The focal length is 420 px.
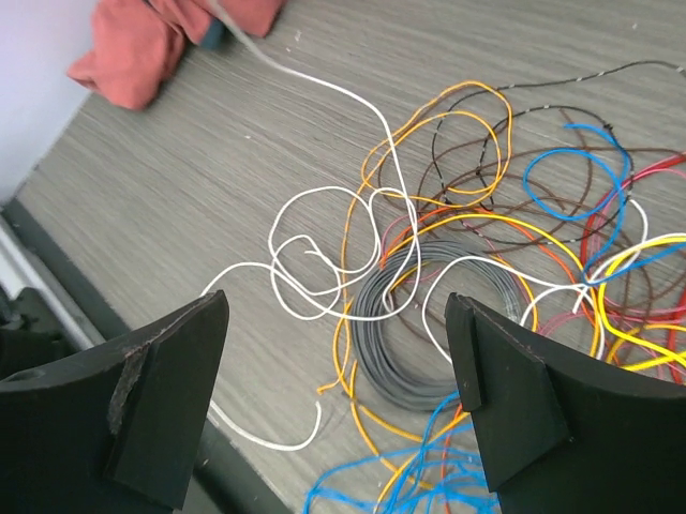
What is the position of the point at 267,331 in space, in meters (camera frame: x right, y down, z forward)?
(-0.064, 0.062, 0.346)

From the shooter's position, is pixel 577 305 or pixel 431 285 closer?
pixel 577 305

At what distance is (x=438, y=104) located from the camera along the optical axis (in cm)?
34.7

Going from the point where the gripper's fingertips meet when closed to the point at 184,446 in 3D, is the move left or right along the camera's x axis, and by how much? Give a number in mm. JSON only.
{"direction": "left", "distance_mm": 40}

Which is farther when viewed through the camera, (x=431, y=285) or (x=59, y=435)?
(x=431, y=285)

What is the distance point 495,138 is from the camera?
1.045 ft

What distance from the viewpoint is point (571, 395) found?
0.240ft

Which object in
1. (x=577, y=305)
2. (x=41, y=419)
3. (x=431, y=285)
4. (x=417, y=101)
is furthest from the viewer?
(x=417, y=101)

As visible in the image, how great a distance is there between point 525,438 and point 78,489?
3.45 inches

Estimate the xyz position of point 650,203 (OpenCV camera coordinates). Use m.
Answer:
(0.199, -0.034, 0.271)

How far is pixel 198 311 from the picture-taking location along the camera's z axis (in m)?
0.12

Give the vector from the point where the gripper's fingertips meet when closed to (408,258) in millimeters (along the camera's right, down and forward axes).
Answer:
(50, -16, 157)

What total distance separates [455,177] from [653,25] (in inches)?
6.96

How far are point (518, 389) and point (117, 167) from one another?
19.59 inches

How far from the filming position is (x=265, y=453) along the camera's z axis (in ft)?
1.04

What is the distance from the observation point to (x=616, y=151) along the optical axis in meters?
0.29

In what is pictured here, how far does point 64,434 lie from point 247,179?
0.35 meters

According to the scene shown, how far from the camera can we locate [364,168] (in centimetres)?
35.5

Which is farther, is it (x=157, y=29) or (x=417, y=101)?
(x=157, y=29)

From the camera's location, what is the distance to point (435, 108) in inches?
13.67

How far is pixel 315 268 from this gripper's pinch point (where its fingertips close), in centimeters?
19.8

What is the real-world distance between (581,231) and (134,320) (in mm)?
388

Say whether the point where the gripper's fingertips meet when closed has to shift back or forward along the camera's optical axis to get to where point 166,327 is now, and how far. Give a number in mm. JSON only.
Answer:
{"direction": "back", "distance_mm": 42}

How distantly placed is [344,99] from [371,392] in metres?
0.26

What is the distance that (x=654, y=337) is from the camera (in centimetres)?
24.9

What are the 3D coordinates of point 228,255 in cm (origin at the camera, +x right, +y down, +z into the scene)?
(-10.5, -0.1, 38.1)

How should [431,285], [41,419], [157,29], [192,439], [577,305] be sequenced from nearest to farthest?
[41,419] < [192,439] < [577,305] < [431,285] < [157,29]
